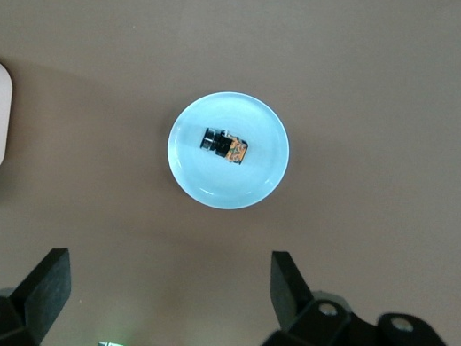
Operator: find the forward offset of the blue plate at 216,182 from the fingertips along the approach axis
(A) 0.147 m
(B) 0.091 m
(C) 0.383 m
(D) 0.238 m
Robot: (C)
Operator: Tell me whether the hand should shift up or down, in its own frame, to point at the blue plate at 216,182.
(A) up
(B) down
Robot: (B)
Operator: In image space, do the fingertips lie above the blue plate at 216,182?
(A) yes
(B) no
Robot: (B)
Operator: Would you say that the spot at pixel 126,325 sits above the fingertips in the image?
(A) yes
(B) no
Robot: (B)
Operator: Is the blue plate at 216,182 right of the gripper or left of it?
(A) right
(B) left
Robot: (A)
